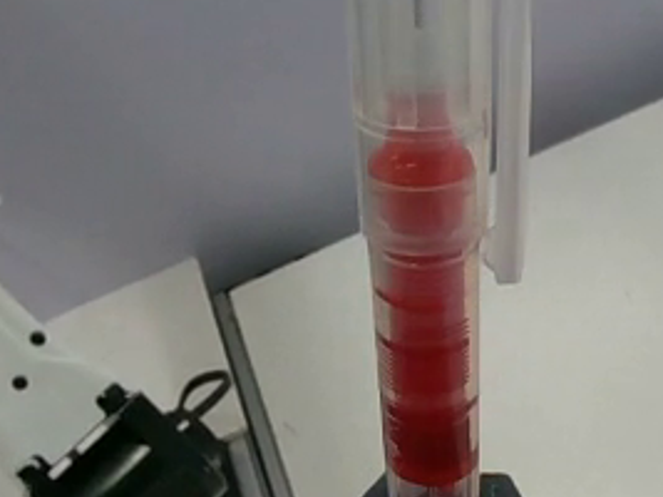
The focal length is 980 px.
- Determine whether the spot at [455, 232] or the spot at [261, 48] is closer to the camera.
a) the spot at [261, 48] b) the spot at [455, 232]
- b
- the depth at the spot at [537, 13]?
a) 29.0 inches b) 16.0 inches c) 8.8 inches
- a
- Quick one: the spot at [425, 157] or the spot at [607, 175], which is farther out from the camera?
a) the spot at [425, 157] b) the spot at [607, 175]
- b
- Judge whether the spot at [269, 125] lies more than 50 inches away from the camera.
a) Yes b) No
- b
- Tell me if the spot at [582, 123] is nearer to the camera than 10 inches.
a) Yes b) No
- b
